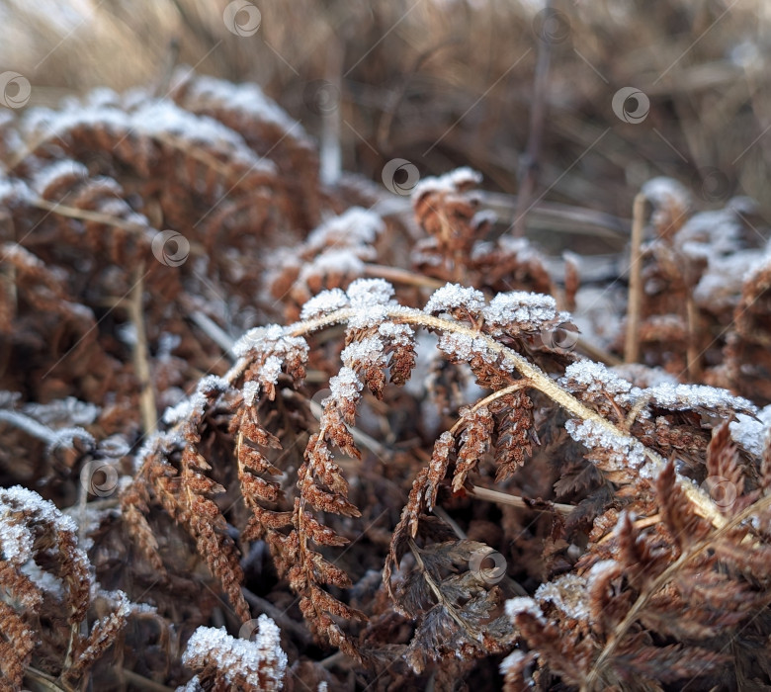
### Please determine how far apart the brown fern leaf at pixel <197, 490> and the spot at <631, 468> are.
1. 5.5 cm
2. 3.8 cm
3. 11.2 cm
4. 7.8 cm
3

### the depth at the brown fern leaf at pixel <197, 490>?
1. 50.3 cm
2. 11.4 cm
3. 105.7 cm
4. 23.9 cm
4

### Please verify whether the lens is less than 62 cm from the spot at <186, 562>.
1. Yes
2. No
1

